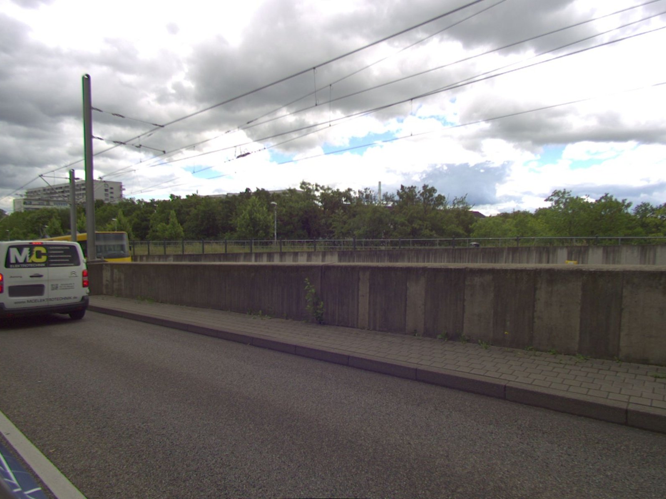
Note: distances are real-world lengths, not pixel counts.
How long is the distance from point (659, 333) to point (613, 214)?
34756 mm

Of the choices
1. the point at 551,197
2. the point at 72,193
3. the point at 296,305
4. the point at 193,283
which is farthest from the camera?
the point at 551,197

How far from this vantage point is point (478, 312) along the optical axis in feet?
18.5

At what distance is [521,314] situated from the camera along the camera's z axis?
527 centimetres

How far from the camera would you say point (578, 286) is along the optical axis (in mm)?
4899

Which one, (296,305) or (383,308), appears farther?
(296,305)

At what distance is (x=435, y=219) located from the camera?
5717 cm

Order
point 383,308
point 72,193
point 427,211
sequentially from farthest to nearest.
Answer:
1. point 427,211
2. point 72,193
3. point 383,308

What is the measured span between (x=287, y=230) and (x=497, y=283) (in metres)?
59.3

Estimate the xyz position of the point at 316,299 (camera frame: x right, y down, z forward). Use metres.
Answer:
(-0.30, 0.88, 7.45)

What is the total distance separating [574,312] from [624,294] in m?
0.54

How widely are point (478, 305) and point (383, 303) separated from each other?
148 cm

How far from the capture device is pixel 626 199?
1310 inches

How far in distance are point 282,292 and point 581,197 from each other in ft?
118

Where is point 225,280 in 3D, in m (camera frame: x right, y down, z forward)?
(-2.39, 0.67, 9.19)

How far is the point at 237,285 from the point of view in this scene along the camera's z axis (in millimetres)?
8883

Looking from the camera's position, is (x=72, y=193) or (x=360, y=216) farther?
(x=360, y=216)

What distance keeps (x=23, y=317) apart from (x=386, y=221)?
163 feet

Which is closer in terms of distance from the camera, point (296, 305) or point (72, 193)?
point (296, 305)

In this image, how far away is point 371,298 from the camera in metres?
6.72

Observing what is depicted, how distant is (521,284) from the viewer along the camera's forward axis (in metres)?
5.29

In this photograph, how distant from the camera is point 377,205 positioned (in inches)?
2253

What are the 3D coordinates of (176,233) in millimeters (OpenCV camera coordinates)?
(-17391, -1760, 45931)
